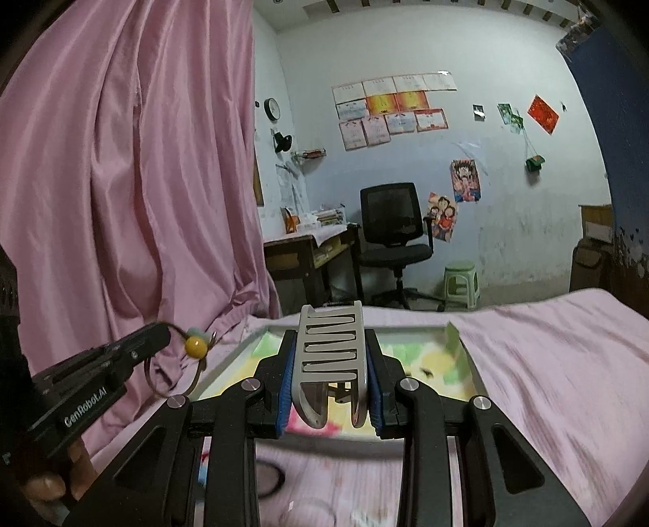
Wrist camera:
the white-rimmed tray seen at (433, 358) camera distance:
34.1 centimetres
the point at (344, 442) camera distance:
18.7 centimetres
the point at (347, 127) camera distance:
188.9 centimetres
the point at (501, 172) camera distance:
159.3 centimetres
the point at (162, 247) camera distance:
50.1 centimetres
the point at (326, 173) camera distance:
203.4 centimetres
